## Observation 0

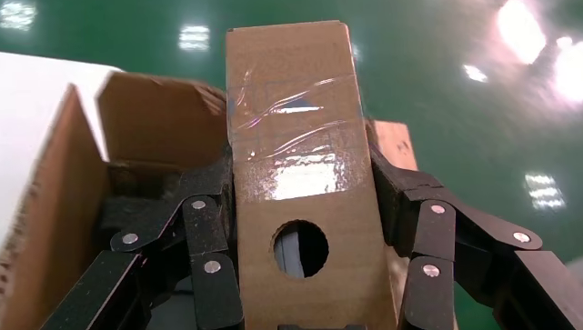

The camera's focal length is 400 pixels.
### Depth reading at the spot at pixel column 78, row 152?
Around 0.38 meters

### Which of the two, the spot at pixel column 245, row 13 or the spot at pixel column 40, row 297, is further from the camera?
The spot at pixel column 245, row 13

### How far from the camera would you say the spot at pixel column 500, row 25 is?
Around 2.42 meters

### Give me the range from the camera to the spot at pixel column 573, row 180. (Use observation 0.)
Around 1.98 meters

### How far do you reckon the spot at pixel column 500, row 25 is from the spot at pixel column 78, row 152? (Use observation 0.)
Around 2.66 meters

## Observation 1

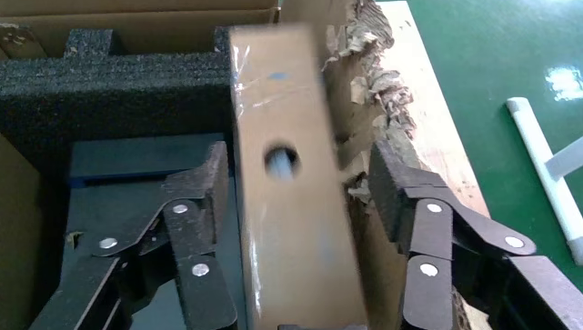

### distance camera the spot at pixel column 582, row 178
Around 1.38 meters

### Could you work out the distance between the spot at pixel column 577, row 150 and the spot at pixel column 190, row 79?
Around 1.28 meters

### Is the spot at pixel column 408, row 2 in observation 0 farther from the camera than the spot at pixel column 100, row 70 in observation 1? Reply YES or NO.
YES

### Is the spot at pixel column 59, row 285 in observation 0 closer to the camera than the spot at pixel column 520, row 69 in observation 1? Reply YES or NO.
YES

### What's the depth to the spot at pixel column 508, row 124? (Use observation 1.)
Around 1.46 meters

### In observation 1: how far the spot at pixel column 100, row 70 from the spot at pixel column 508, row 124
Around 1.48 meters

